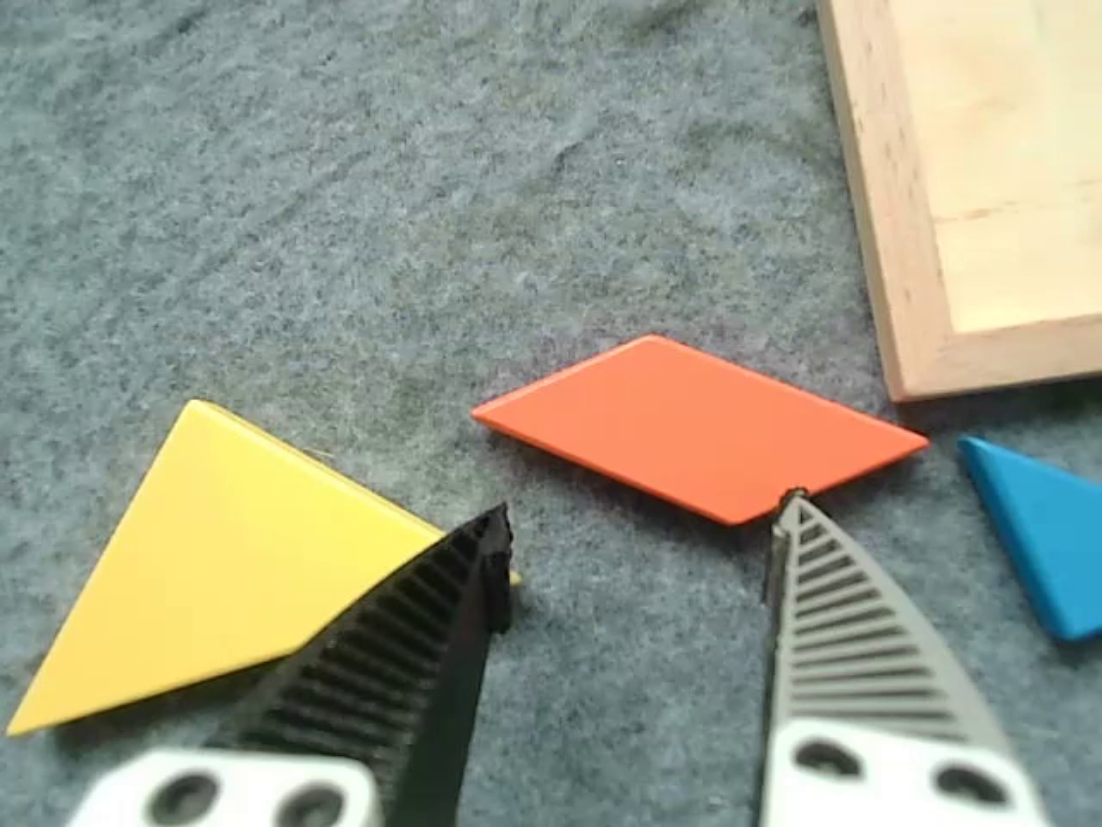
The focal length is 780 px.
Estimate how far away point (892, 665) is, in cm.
8.4
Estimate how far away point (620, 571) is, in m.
0.135
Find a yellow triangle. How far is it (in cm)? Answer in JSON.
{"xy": [214, 559], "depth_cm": 13.4}
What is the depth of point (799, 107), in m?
0.140
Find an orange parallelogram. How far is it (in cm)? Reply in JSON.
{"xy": [698, 428], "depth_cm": 12.8}
